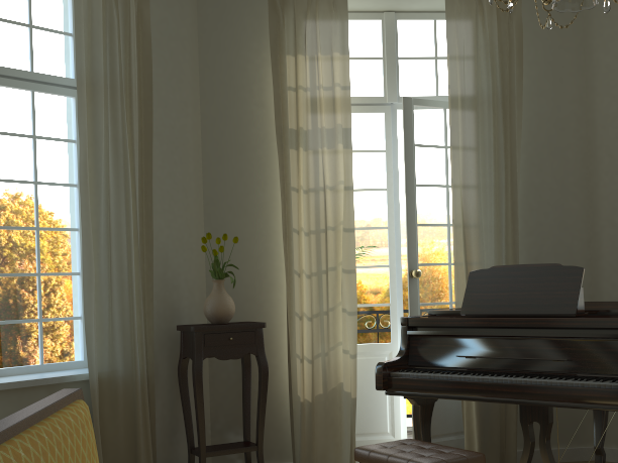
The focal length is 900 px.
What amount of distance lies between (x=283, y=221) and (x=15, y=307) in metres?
1.81

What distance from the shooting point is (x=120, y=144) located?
18.7ft

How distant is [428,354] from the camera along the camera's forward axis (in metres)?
5.06

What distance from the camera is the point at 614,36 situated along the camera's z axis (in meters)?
6.39

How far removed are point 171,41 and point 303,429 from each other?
2803 mm

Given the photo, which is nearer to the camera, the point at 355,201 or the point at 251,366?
the point at 251,366

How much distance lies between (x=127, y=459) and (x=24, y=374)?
0.82m

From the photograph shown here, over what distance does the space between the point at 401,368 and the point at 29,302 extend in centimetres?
239

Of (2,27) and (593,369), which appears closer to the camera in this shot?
(593,369)

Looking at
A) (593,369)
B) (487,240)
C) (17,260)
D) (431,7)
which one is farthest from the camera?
(431,7)

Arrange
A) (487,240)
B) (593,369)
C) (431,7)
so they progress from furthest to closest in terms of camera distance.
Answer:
(431,7), (487,240), (593,369)

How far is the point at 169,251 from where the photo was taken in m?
6.16

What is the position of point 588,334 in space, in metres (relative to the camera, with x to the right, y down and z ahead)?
(1.40, 0.51, 4.38)

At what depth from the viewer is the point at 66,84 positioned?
603 cm

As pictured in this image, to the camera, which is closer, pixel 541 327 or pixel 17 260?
pixel 541 327

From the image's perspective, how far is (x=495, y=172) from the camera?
249 inches

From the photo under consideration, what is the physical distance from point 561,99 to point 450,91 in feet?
2.87

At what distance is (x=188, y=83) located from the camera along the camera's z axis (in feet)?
20.9

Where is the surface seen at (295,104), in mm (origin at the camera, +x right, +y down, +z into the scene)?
(-89, -873, 6263)

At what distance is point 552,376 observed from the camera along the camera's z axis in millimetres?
4421

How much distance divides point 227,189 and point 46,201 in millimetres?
1222

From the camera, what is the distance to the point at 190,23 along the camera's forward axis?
6.43 m

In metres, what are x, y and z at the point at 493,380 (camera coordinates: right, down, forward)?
(0.95, 0.77, 4.55)
